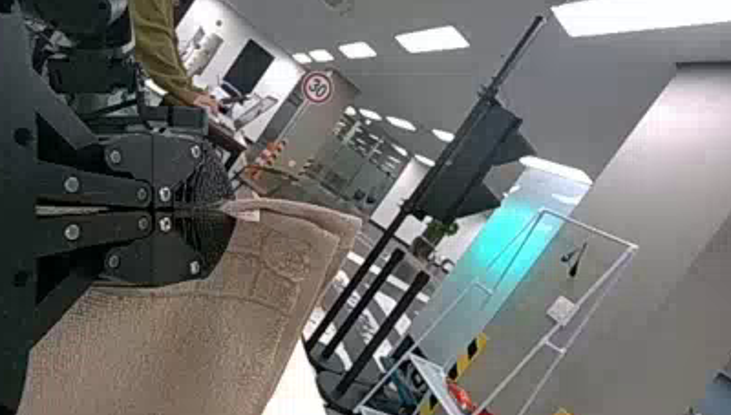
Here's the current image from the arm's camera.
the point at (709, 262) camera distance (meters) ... 1.74
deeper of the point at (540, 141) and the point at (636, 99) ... point at (540, 141)
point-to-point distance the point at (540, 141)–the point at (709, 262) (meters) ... 3.79
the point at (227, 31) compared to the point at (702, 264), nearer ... point at (702, 264)
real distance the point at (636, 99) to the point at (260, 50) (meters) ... 6.56
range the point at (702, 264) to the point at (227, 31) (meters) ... 8.06
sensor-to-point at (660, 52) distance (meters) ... 2.95
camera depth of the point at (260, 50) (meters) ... 7.79
